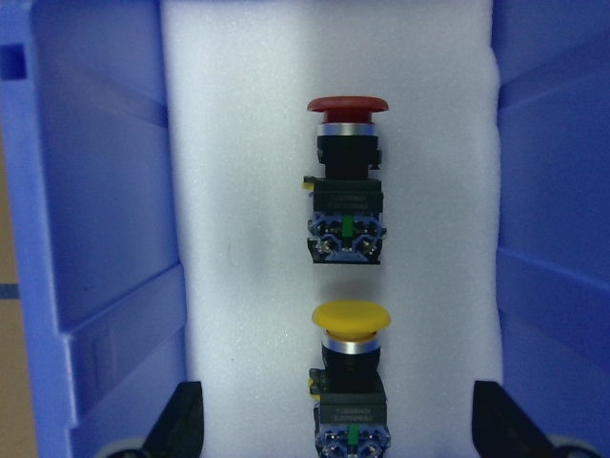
> what depth is pixel column 397, row 254 at
I need it in mm. A rough figure will do.
Maybe 235 mm.
> Which is farther from the spot the photo was taken from, the red-capped button seen at column 348, row 204 or pixel column 576, row 35?
The red-capped button seen at column 348, row 204 is the farther one.
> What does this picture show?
It shows a blue bin with a white lining holding a red and a yellow push-button switch, seen from above with gripper fingers at the bottom.
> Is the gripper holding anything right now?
No, nothing.
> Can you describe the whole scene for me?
Two push-button switches with mushroom-shaped caps, one red and one yellow, lie on a white padded surface inside a blue plastic bin. The red one is farther up in the view and the yellow one is below it, partly cut off by the bottom edge. Dark gripper fingers show at the lower left and lower right.
> Depth-wise, pixel column 430, row 251 or pixel column 346, row 125: which comes first?
Pixel column 346, row 125 is closer to the camera.
